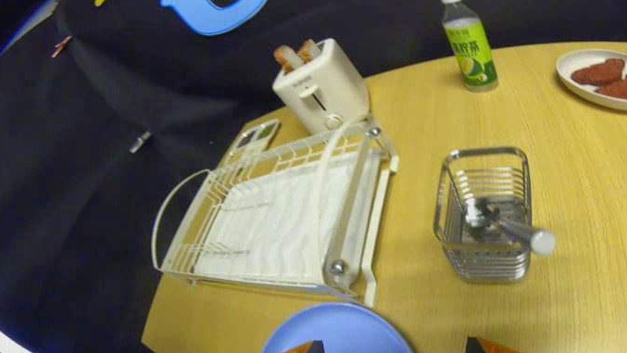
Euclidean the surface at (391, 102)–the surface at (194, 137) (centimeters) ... 83.2
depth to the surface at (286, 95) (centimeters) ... 52.1
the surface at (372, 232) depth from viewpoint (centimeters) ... 34.3
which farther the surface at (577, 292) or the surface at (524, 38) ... surface at (524, 38)
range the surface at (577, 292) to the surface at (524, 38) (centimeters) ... 68.7
